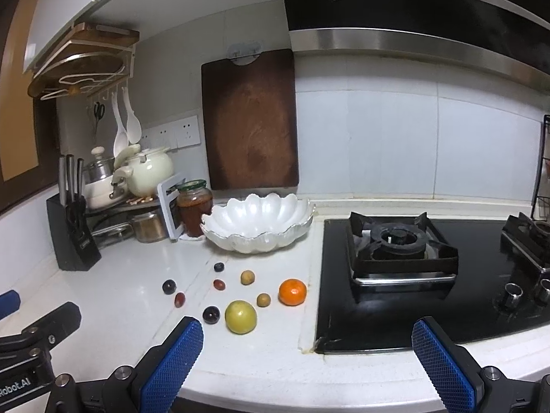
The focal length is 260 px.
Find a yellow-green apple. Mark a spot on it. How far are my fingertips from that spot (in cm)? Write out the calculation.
Where the fingertips would meet: pixel (309, 312), depth ≈ 12.9 cm
Yellow-green apple: pixel (240, 317), depth ≈ 33.9 cm
Forward = object depth - fingertip depth = 33.9 - 12.9 = 21.0 cm
Right of the fingertips ≈ -9.5 cm
Down from the fingertips ≈ 6.9 cm
Straight-line distance = √(forward² + right² + down²) = √(21.0² + (-9.5)² + 6.9²) = 24.1 cm
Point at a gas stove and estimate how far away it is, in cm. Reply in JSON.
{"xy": [449, 271], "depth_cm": 41.4}
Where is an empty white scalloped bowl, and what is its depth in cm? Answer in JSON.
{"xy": [259, 222], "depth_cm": 70.2}
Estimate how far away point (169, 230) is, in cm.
61.2
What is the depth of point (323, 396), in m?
0.256
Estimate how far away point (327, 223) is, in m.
0.684
